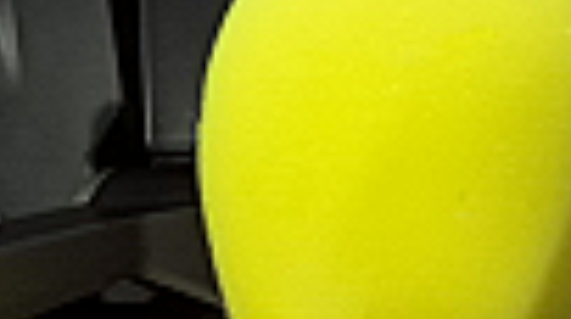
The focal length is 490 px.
Query: What's the z-distance of the spot at (142, 36) from the camera, in mm? Just the number.
Result: 501
Query: Report the depth value at the spot at (13, 30). Give it in mm. Just the number.
Result: 529
Query: Tell me the distance from the viewpoint to the spot at (36, 19). Give it in mm. Just the number.
Result: 515
